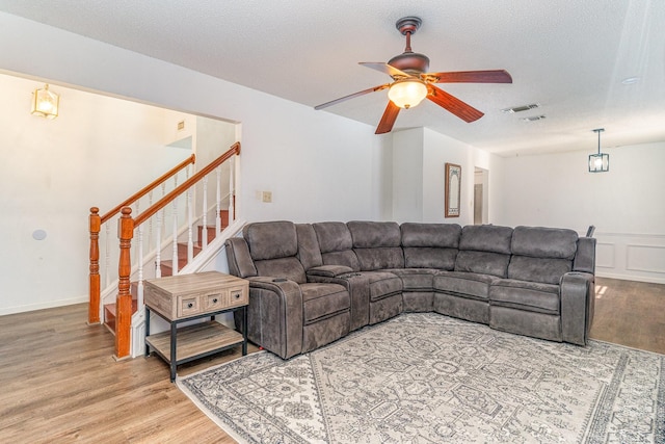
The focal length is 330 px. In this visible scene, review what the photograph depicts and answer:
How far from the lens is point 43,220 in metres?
3.89

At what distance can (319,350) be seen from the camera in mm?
2855

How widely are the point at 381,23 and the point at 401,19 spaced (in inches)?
5.4

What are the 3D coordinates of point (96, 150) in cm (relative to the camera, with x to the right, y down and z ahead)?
(-308, -93, 430)

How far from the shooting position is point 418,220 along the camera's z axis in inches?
206

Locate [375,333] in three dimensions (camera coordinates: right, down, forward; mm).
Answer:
(429, 1106, 3285)

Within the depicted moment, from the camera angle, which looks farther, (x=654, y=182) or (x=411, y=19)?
(x=654, y=182)

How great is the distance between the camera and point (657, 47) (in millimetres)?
2488

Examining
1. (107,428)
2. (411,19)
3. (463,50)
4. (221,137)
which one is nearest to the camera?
(107,428)

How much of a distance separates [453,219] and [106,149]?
5523 mm

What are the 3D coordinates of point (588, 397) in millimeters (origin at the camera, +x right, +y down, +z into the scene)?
(1660, 1138, 2141)

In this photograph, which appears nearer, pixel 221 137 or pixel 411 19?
pixel 411 19

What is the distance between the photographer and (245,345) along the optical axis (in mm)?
2750

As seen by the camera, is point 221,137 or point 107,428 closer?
point 107,428

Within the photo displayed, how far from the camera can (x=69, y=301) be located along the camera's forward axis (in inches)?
159

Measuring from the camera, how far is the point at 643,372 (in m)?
2.50

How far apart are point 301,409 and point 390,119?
7.43 ft

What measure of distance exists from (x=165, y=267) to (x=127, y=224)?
3.25 feet

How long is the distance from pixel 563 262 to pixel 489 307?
994mm

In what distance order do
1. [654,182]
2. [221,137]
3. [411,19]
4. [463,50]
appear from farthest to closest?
[654,182] → [221,137] → [463,50] → [411,19]

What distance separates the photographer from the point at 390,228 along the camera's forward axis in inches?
182

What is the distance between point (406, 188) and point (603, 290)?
11.5ft

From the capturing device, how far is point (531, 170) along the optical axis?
734 centimetres
